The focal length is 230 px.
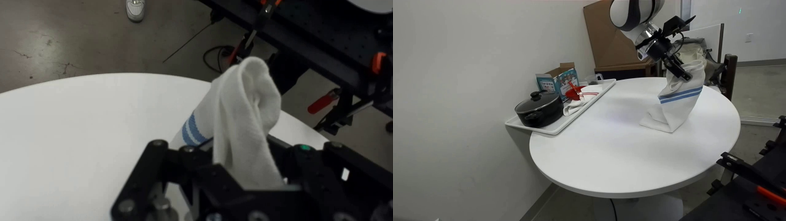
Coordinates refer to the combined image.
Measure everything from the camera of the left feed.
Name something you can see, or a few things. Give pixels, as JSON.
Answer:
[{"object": "towel", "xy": [239, 116]}]

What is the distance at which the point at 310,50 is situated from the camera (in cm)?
36.9

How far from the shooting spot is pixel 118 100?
1.113 feet

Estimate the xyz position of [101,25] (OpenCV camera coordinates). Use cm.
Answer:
(-57.7, -51.9, 136.6)

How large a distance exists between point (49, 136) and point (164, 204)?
279 millimetres

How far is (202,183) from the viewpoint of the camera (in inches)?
3.76

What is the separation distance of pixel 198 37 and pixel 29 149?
1.317 meters

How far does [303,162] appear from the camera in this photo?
10.7 centimetres

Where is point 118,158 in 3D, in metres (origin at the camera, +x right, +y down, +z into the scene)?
(-0.105, 0.065, 0.305)

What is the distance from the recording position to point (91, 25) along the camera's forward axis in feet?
4.433

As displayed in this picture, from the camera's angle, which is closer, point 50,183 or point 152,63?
point 50,183

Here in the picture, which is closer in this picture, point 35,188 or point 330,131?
point 35,188

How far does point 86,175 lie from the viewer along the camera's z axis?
0.948 ft

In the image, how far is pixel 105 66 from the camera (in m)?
1.258

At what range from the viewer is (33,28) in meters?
1.276

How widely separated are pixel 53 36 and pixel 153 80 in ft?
4.034

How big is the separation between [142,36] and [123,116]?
3.877ft

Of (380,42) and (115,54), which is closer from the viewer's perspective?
(380,42)
